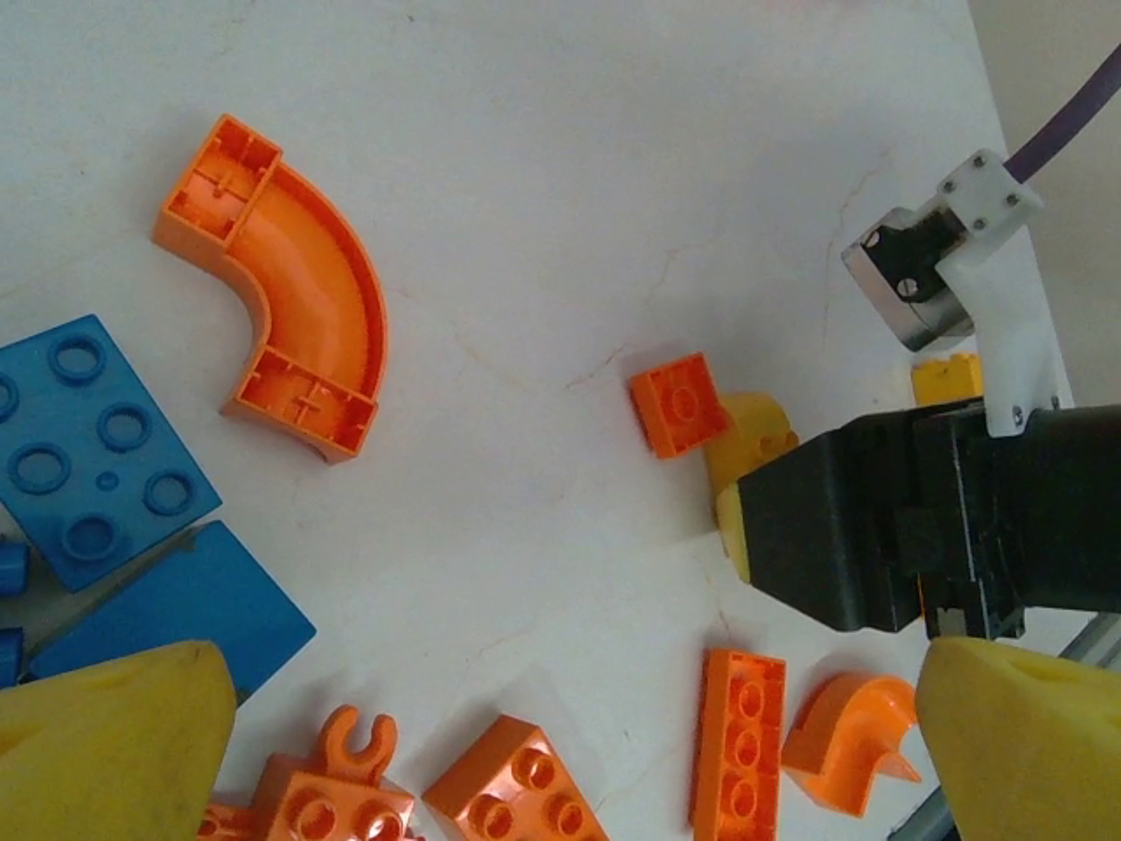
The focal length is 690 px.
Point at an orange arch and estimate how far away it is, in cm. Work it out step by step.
Pixel: (242, 218)
Edge pixels: (212, 130), (348, 457)
Size in the image = sqrt((348 - 212)^2 + (457 - 130)^2) = 354 px
Real size ≈ 8.5 cm
Depth = focal length * real size / size in the image = 690 * 8.5 / 354 = 16.6 cm
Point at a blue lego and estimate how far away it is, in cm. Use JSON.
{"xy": [98, 477], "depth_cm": 13.6}
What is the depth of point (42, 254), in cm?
15.4
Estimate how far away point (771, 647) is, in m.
0.27
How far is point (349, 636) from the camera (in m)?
0.18
